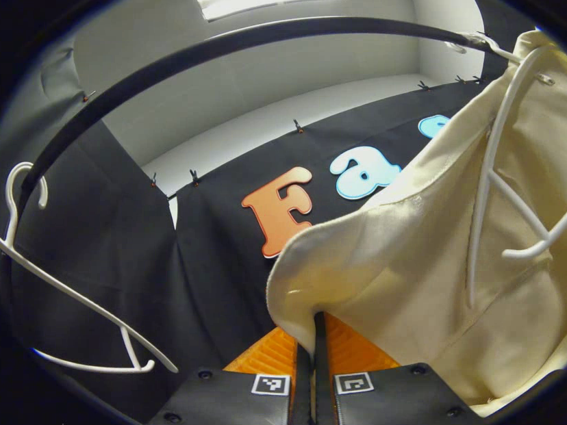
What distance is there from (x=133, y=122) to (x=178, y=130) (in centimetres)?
47.5

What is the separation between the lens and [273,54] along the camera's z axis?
4.574ft

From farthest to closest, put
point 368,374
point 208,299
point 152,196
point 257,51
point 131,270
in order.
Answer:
point 257,51 > point 152,196 > point 208,299 > point 131,270 > point 368,374

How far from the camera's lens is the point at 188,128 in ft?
5.82

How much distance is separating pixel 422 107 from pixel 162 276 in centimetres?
136.2

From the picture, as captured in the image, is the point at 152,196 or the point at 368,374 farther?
the point at 152,196

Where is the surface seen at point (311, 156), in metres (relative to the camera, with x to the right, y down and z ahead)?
(0.109, -0.259, 0.856)

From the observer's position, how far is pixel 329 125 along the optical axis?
0.92 metres

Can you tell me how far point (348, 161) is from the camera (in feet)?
2.50

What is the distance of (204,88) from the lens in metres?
1.49

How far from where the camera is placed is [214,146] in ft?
5.48

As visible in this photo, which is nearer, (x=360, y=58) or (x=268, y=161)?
(x=268, y=161)

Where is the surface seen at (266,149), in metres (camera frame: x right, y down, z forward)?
(-0.088, -0.340, 1.005)

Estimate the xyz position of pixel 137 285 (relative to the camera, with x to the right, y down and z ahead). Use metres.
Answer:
(-0.460, 0.251, 0.532)

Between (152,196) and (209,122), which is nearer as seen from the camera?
(152,196)

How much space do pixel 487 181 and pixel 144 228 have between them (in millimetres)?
916

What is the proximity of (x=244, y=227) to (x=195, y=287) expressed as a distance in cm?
31.5

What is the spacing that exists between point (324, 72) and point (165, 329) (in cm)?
238.7

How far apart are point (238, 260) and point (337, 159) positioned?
55.3 cm

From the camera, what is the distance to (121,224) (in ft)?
1.85

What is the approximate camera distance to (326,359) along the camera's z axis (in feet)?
0.26

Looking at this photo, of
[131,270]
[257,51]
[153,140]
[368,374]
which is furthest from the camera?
[153,140]

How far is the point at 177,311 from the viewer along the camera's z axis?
623mm
